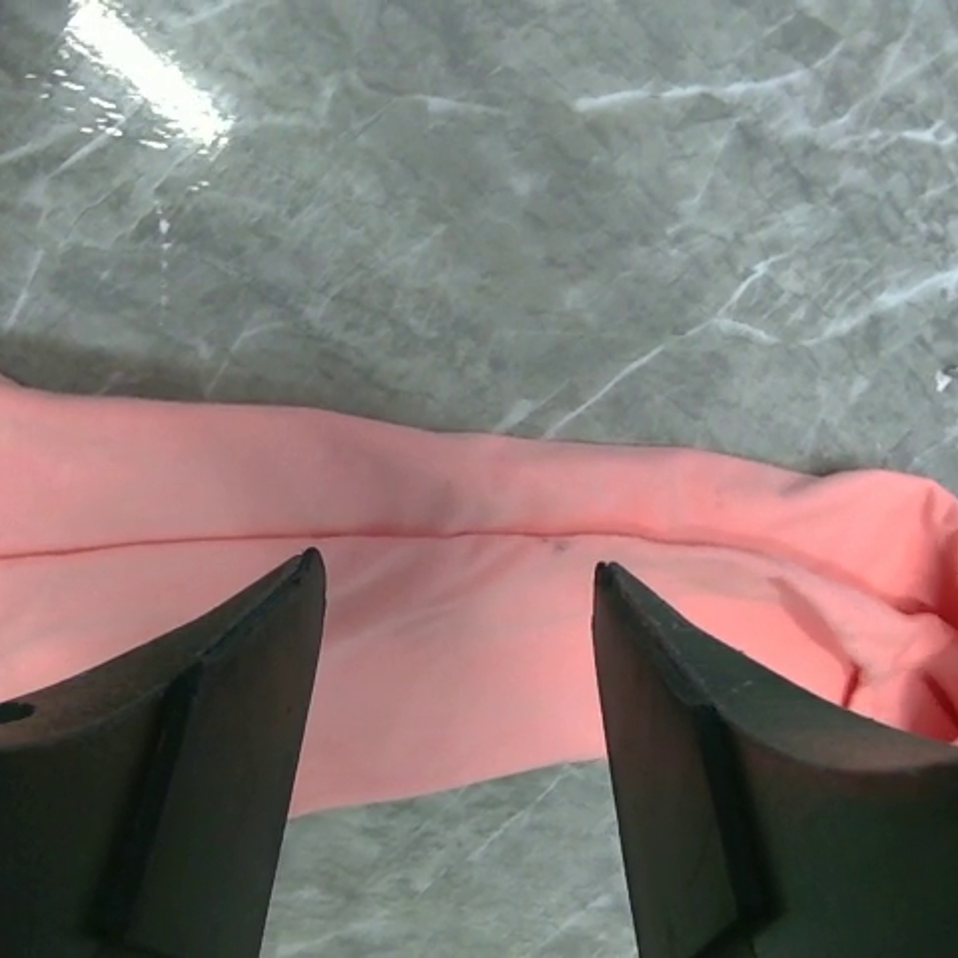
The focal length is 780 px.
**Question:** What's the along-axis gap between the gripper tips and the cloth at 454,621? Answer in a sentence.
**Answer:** Along the tool axis, the cloth at 454,621 sits beyond the tool tip by 4.2 centimetres.

